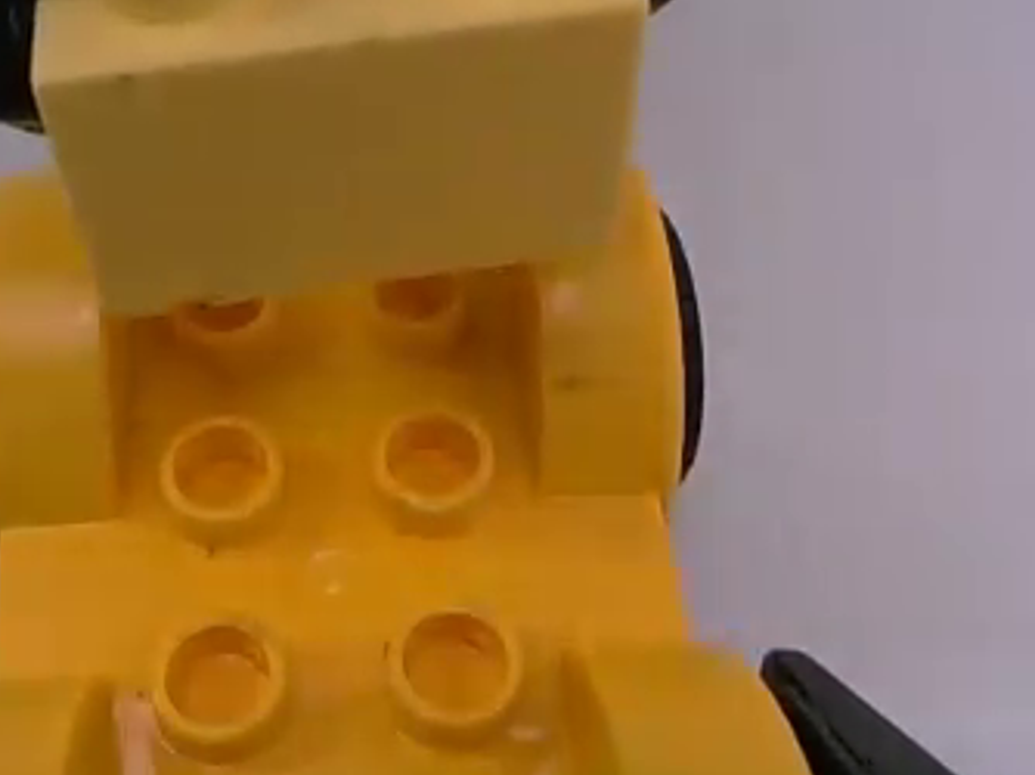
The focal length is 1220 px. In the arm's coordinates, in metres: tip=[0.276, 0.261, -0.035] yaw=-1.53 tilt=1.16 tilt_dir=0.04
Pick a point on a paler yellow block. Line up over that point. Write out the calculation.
Paler yellow block: pixel (342, 4)
Spot straight below the gripper: (359, 729)
Offset right in the image ≈ 0.000 m
Offset up in the image ≈ 0.019 m
Image right, in the arm's axes = (cos(yaw), sin(yaw)) = (cos(-1.53), sin(-1.53)) = (0.041, -0.999)
Image up, in the arm's axes = (-sin(yaw), cos(yaw)) = (0.999, 0.041)
Move = offset right × image right + offset up × image up = 0.000 × (0.041, -0.999) + 0.019 × (0.999, 0.041) = (0.019, 0.001) m
Target = tip + move = (0.276, 0.261) + (0.019, 0.001) = (0.295, 0.262) m
Distance to move = √(0.019² + 0.001²) = 0.019 m
Lined up to begin with (within 0.02 m)? 0.019 < 0.02, so yes
